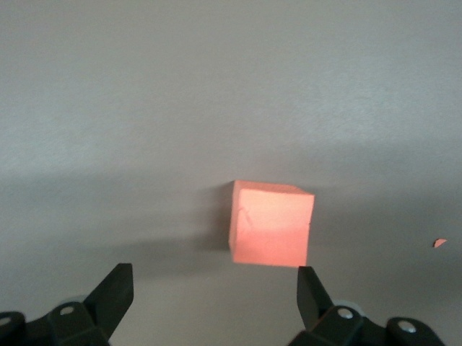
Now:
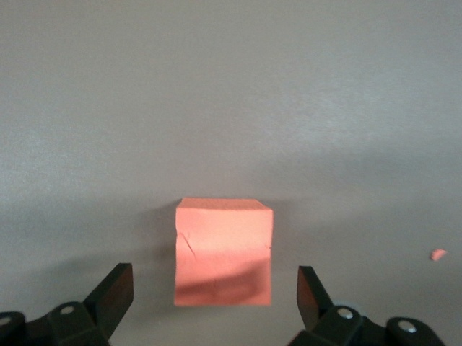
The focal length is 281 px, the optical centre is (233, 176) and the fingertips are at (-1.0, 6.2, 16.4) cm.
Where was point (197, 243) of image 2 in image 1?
[253, 217]
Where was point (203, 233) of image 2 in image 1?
[258, 209]
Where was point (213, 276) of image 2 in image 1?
[264, 243]
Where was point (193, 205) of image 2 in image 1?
[248, 187]
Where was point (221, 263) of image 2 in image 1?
[271, 234]
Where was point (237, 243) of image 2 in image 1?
[285, 219]
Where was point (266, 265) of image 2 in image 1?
[305, 238]
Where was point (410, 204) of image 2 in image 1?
[421, 198]
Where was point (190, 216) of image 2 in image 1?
[249, 195]
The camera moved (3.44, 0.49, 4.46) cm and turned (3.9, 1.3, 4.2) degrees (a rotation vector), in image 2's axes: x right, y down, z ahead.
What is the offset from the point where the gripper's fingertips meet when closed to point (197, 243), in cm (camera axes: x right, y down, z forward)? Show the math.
Same point in image 1: (253, 217)
Lens distortion: small
With the camera's turn undone = (253, 217) rotated by (-3.9, -1.3, -4.2) degrees = (250, 235)
Shift in x = 250 - 197 = 53 px
Pixels from centre = 250 - 233 = 17 px
Depth = (focal length * move right - pixels from centre * move ahead) / shift = (281 * 3.44 - 17 * 4.46) / 53 = (966.64 - 75.82) / 53 = 890.82 / 53 = 16.8 cm
Right of the camera = (x - centre x) * depth / focal length = (197 - 233) * 16.8 / 281 = -2.2 cm
Down from the camera = (y - centre y) * depth / focal length = (243 - 176) * 16.8 / 281 = 4.0 cm
From the fingertips = (right, down, depth) - fingertips = (-2.2, 4.0, 16.8) - (-1.0, 6.2, 16.4) = (-1.2, -2.2, 0.4) cm
Between the fingers? no
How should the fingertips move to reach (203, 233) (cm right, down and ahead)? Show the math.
Same point in image 1: (258, 209)
Lens distortion: small
With the camera's turn undone = (258, 209) rotated by (-3.9, -1.3, -4.2) degrees = (255, 227)
Shift in x = 255 - 203 = 52 px
Pixels from centre = 255 - 233 = 22 px
Depth = (focal length * move right - pixels from centre * move ahead) / shift = (281 * 3.44 - 22 * 4.46) / 52 = (966.64 - 98.12) / 52 = 868.52 / 52 = 16.7 cm
Right of the camera = (x - centre x) * depth / focal length = (203 - 233) * 16.7 / 281 = -1.8 cm
Down from the camera = (y - centre y) * depth / focal length = (233 - 176) * 16.7 / 281 = 3.4 cm
From the fingertips = (right, down, depth) - fingertips = (-1.8, 3.4, 16.7) - (-1.0, 6.2, 16.4) = (-0.8, -2.8, 0.3) cm
Between the fingers? no
